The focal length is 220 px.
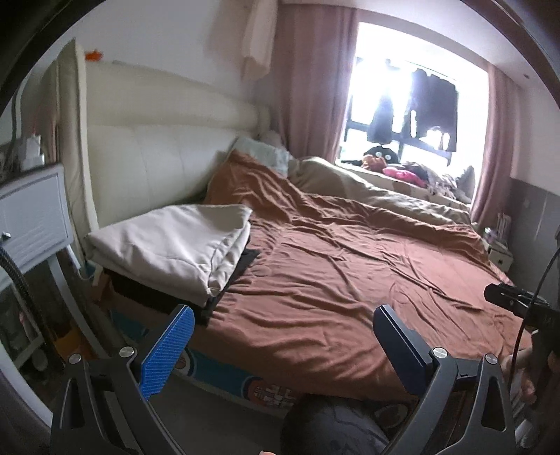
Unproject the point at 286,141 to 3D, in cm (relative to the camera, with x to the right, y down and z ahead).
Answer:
(5.1, -88.3, 172.6)

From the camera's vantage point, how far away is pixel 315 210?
102.4cm

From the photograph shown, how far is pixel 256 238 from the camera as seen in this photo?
75.5 cm

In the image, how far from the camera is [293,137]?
169.0cm

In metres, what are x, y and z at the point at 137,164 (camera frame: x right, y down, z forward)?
(-0.507, -0.282, 0.605)

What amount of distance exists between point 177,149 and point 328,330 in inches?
35.18

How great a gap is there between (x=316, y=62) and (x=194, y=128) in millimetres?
1283

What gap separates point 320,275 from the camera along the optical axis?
0.58m

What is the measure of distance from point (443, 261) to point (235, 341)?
0.93 m

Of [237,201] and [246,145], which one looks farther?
[246,145]

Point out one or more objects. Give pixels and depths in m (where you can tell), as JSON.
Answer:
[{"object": "folded cream cloth", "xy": [171, 241], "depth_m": 0.399}, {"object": "folded black garment", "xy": [224, 290]}, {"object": "cream padded headboard", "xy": [147, 150], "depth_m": 0.637}, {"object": "wrinkled brown cover", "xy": [332, 273], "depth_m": 0.599}]

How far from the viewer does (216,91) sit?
0.99 metres

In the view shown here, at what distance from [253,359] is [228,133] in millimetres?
1284

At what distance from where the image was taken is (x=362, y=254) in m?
0.73

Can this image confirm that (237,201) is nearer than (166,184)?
No

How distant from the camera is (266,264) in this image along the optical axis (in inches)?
23.70

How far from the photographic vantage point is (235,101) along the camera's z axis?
1.20 metres
